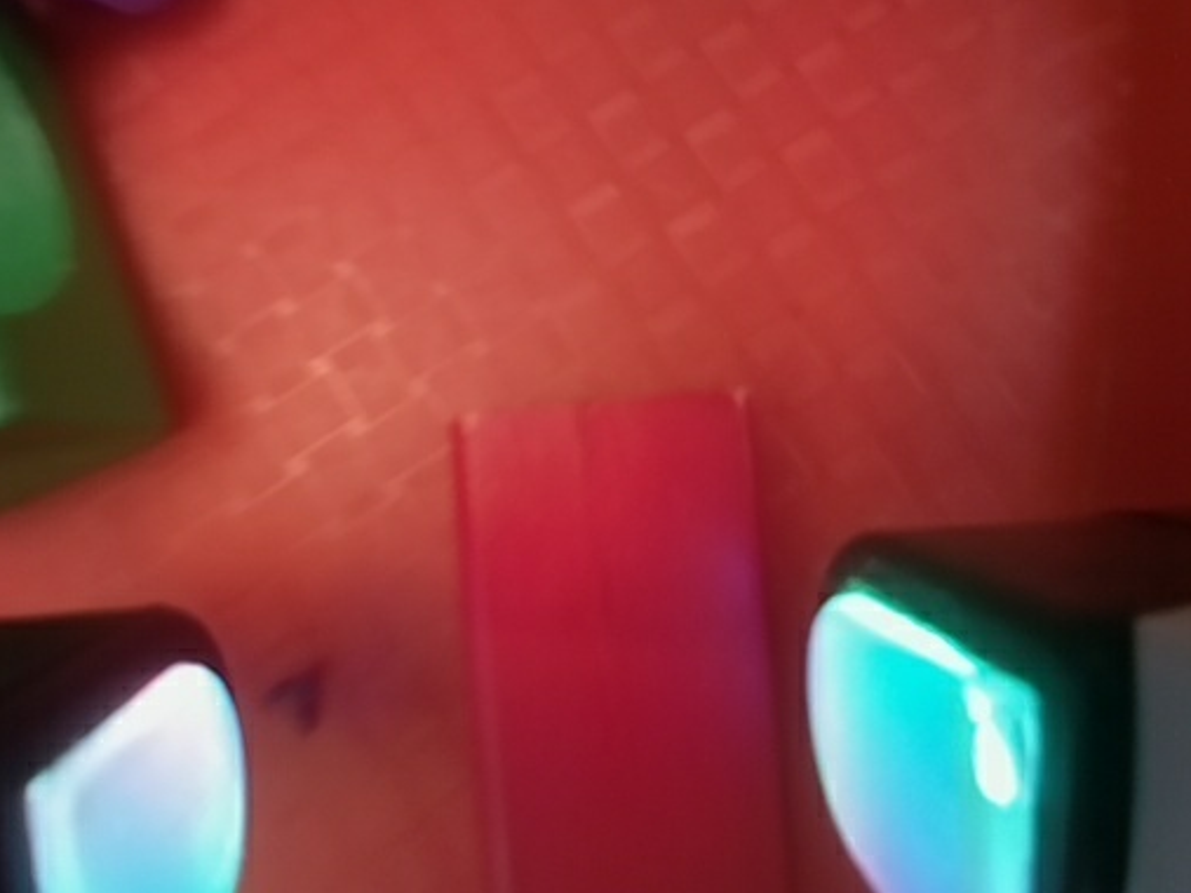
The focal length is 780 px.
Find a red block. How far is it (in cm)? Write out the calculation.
Pixel: (607, 518)
Endpoints: (473, 683), (768, 658)
Size in the image = sqrt((768 - 473)**2 + (683 - 658)**2) = 296 px
Real size ~ 2.8 cm
Depth = focal length * real size / size in the image = 780 * 2.8 / 296 = 7.4 cm
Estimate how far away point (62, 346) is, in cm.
7.2
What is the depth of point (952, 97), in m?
0.09
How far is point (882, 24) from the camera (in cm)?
9.1
